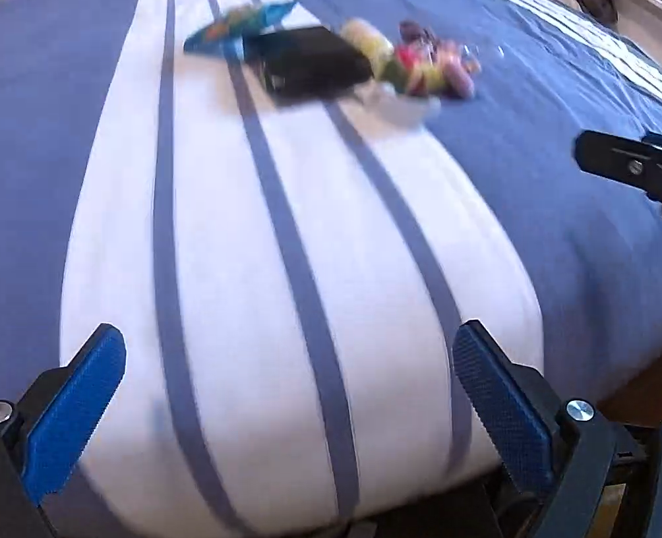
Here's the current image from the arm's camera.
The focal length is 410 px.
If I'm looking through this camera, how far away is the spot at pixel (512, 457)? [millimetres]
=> 77 mm.
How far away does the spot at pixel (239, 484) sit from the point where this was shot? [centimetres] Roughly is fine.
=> 14 cm, roughly.
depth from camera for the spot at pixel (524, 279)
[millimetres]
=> 172 mm.
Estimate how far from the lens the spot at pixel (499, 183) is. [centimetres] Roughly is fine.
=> 21 cm, roughly.
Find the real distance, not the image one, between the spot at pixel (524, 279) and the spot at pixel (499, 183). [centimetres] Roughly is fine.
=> They're about 6 cm apart.
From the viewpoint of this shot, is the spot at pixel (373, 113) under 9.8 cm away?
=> no
